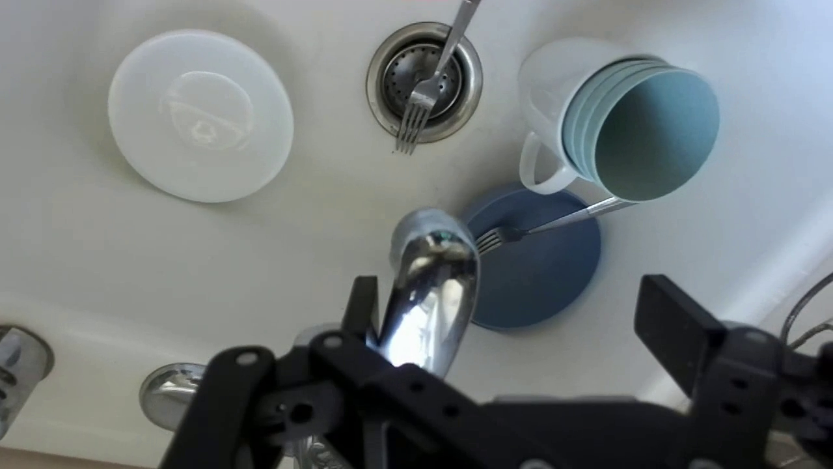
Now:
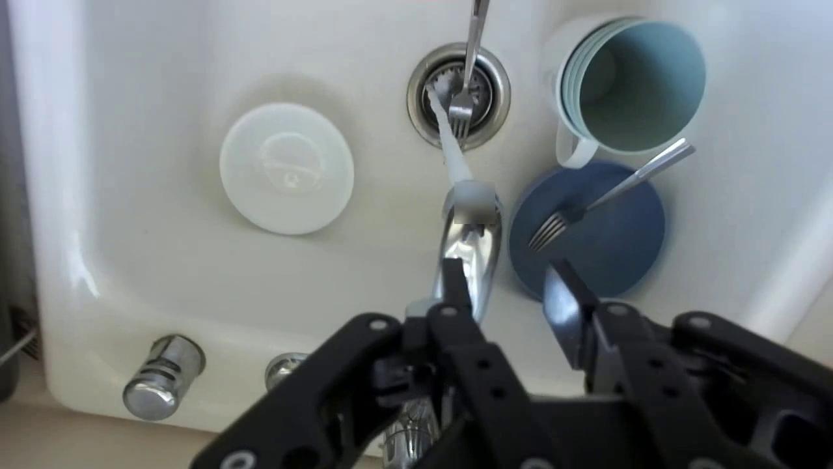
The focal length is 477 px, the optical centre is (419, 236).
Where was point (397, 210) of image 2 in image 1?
[329, 194]
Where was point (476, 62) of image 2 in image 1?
[454, 51]
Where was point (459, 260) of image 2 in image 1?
moved
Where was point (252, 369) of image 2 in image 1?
[124, 379]
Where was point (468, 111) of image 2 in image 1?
[432, 101]
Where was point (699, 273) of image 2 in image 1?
[621, 315]
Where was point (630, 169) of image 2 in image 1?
[581, 202]
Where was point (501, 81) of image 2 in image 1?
[474, 77]
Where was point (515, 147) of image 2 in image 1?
[471, 152]
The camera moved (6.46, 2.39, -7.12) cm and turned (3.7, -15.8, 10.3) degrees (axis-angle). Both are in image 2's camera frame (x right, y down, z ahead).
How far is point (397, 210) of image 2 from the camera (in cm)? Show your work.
Same point in image 1: (329, 194)
Lens distortion: small
Without the rotation = (329, 194) rotated by (-3.7, 15.8, -10.3) degrees = (458, 230)
Parallax in x = 458 − 397 = 61 px
Pixels from centre = 458 − 419 = 39 px
Depth = (focal length × move right − pixels from centre × move ahead) ÷ parallax = (477 × 6.46 − 39 × (-7.12)) ÷ 61 = (3081.42 − (-277.68)) ÷ 61 = 3359.1 ÷ 61 = 55.1 cm
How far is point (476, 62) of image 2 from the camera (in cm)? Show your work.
Same point in image 1: (454, 51)
Lens distortion: small
Without the rotation = (454, 51) rotated by (-3.7, 15.8, -10.3) degrees = (556, 62)
Parallax in x = 556 − 476 = 80 px
Pixels from centre = 556 − 419 = 137 px
Depth = (focal length × move right − pixels from centre × move ahead) ÷ parallax = (477 × 6.46 − 137 × (-7.12)) ÷ 80 = (3081.42 − (-975.44)) ÷ 80 = 4056.86 ÷ 80 = 50.7 cm
